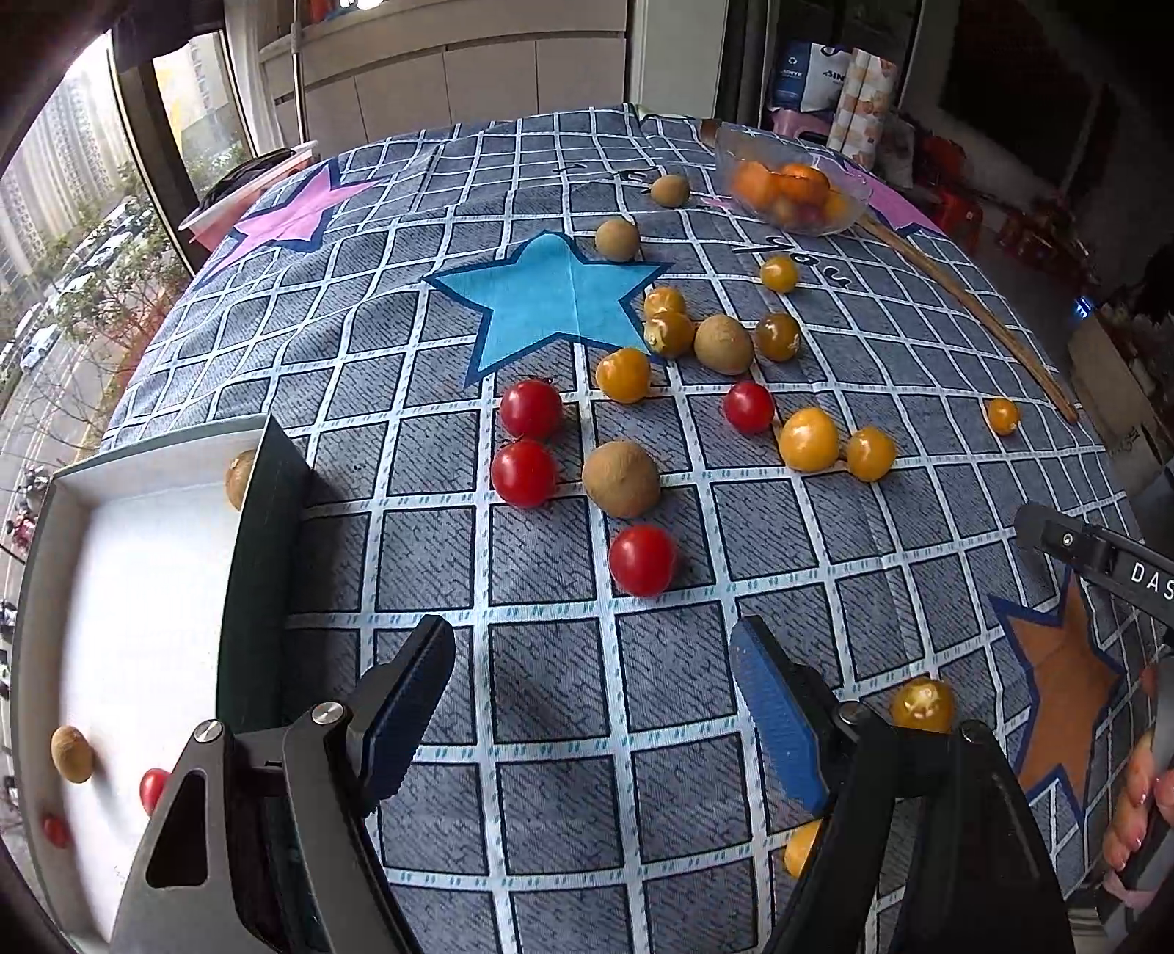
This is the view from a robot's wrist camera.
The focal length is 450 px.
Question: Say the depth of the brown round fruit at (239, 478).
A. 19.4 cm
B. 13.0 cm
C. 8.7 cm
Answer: B. 13.0 cm

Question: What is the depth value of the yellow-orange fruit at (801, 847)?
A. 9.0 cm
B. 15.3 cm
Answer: A. 9.0 cm

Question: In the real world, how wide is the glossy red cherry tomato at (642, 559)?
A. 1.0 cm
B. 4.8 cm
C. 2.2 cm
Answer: C. 2.2 cm

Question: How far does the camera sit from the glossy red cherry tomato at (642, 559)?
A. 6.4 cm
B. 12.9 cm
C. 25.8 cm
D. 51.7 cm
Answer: B. 12.9 cm

